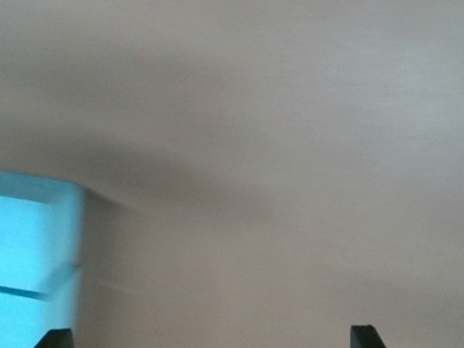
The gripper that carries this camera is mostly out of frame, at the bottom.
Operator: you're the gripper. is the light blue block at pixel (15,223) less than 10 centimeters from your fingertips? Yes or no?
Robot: No
